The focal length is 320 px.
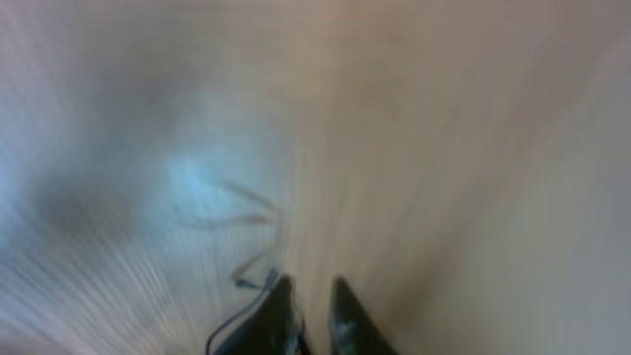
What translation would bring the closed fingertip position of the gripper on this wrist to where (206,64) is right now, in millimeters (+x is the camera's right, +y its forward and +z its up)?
(-62, 88, 99)

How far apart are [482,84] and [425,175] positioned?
111mm

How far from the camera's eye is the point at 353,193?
32.9 cm

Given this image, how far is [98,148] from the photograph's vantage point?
19.2 centimetres

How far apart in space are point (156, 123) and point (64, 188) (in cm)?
7.4

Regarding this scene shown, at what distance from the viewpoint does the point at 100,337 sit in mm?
331

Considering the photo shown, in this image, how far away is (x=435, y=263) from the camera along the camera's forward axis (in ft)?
1.904

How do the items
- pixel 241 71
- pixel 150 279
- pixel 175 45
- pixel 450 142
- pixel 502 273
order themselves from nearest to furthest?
pixel 175 45 < pixel 241 71 < pixel 150 279 < pixel 450 142 < pixel 502 273

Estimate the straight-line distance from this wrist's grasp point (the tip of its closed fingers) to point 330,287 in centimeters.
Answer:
39.6

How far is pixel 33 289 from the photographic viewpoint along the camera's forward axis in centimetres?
24.9

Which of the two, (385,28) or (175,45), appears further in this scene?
(385,28)

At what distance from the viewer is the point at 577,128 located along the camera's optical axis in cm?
41.2

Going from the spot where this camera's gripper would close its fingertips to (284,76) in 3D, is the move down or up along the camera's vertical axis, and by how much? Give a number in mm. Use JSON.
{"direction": "up", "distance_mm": 100}

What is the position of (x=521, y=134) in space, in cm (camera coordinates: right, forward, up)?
(24.5, 37.9, 5.2)

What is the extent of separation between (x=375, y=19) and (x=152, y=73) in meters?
0.139

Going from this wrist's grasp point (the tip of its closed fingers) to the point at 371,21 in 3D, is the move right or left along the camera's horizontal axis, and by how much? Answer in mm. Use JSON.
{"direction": "right", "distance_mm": 36}

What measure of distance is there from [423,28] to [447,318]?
0.712 meters

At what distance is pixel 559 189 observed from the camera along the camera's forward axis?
1.483 feet

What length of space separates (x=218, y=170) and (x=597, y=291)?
1.735 ft

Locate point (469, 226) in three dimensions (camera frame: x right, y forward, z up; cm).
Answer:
(25.0, 51.9, -7.8)

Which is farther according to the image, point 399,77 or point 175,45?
point 399,77

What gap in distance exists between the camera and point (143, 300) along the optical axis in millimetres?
315

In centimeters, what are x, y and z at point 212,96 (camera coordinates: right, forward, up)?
(-6.4, 19.8, 5.1)

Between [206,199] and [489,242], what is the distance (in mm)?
531

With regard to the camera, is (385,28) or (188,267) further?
(188,267)

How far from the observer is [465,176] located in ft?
1.298

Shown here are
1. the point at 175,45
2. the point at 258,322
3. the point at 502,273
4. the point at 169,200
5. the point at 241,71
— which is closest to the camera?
the point at 258,322
